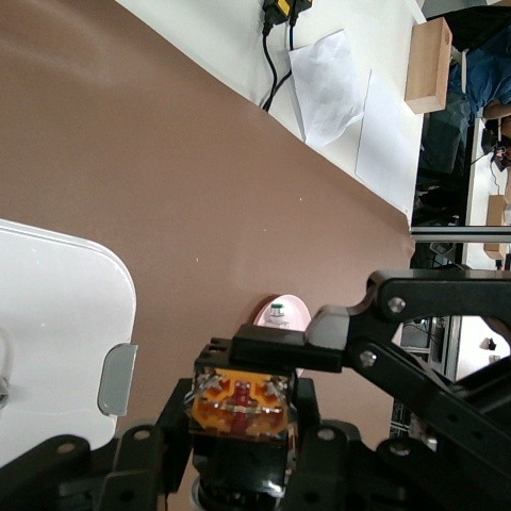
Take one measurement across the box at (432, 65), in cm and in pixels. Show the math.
Physical size: about 12.2 cm
Edges: (408, 63), (448, 67)
Size in the image = sqrt((448 - 408)^2 + (67 - 63)^2) = 40 px
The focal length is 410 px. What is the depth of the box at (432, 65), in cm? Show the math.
Depth = focal length * physical size / size in the image = 410 * 12.2 / 40 = 125.0 cm
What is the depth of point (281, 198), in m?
0.788
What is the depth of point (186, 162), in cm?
61.3
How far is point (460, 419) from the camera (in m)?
0.139
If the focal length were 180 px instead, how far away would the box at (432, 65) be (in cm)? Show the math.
Depth = focal length * physical size / size in the image = 180 * 12.2 / 40 = 54.9 cm
